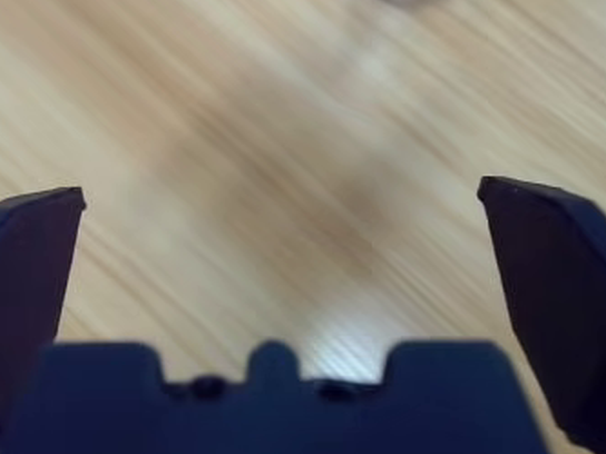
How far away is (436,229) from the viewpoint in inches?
10.36

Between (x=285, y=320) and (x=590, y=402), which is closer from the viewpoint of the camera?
(x=590, y=402)

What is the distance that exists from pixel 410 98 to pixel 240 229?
0.347 ft

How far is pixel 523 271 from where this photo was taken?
109 millimetres

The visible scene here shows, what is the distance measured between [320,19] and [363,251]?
0.119 meters

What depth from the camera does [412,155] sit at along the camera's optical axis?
0.872 feet

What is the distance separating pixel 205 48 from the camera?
26.9cm

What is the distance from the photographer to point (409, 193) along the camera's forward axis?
0.867ft

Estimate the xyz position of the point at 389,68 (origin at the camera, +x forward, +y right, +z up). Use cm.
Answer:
(27.0, 4.3, 7.9)

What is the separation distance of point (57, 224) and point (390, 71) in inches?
7.97

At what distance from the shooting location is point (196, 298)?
0.258 m

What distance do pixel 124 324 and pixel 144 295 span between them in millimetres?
17

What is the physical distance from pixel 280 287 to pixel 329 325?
0.029 metres

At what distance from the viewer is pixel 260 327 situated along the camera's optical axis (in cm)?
25.7

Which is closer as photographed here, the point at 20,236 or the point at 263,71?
the point at 20,236

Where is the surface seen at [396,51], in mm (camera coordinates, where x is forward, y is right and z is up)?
(270, 46, 87)

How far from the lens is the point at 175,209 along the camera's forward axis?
26.1cm

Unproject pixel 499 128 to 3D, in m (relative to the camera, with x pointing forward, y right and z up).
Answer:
(0.268, 0.096, 0.048)

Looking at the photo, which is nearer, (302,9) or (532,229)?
(532,229)

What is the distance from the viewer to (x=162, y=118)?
26.5 centimetres

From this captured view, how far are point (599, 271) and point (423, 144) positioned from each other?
7.38 inches
